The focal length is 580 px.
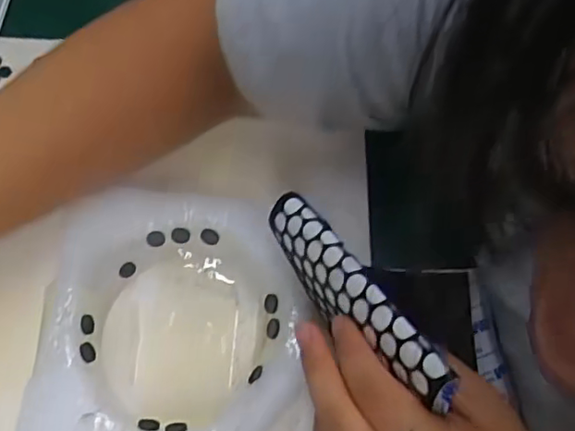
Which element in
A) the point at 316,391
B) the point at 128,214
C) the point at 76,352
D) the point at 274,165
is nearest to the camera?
the point at 316,391

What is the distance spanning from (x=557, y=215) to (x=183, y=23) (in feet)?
0.720

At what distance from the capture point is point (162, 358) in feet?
1.077

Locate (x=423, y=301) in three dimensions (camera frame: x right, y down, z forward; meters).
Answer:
(0.080, 0.050, 0.341)

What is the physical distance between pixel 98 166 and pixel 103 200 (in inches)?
0.74

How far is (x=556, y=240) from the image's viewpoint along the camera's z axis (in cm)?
30.6

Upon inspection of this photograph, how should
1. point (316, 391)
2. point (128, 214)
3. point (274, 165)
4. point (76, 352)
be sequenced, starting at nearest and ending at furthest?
point (316, 391)
point (76, 352)
point (128, 214)
point (274, 165)

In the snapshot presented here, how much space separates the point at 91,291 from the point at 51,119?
0.092m

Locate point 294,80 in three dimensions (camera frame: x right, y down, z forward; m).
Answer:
(0.003, -0.066, 0.284)

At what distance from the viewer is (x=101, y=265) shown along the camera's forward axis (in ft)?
1.060

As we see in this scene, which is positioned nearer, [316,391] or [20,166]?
[316,391]

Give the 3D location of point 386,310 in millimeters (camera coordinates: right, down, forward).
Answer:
(40, 38, 234)

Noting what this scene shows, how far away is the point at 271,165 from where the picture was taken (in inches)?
14.72

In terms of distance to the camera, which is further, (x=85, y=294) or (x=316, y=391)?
(x=85, y=294)

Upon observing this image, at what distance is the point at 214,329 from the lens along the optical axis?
334 mm

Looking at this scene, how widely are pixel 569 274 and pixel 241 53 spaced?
0.662ft

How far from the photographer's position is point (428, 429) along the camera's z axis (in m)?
0.214

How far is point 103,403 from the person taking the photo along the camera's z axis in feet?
0.926

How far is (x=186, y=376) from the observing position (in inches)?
12.78

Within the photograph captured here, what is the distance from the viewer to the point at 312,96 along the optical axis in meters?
0.290

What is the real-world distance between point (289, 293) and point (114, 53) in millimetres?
153

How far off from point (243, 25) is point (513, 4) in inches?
5.00
